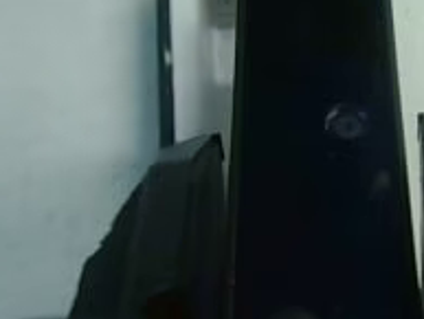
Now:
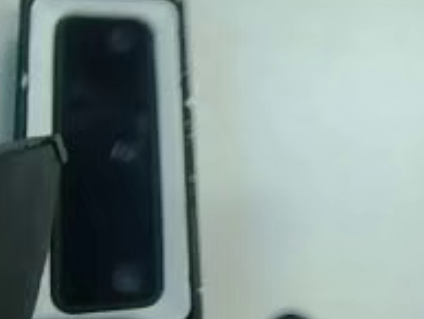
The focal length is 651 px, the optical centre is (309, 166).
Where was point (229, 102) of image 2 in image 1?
[421, 67]
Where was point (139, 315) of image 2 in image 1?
out of view
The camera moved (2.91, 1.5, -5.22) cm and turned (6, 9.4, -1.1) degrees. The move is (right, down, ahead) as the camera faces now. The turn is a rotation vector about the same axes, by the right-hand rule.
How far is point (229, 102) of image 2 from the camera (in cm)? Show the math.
Match in image 1: (421, 67)
Lens distortion: small
Corrected for the turn = (421, 67) rotated by (-6, -9.4, 1.1) degrees = (314, 138)
Parallax in x = 314 - 229 = 85 px
Pixels from centre = 314 - 309 = 5 px
Depth = (focal length * move right - pixels from centre * move ahead) / parallax = (651 * 2.91 - 5 * (-5.22)) / 85 = (1894.41 - (-26.1)) / 85 = 1920.51 / 85 = 22.6 cm
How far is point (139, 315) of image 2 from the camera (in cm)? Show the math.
Match in image 1: out of view, so can't triangulate
Estimated depth ≈ 17.6 cm
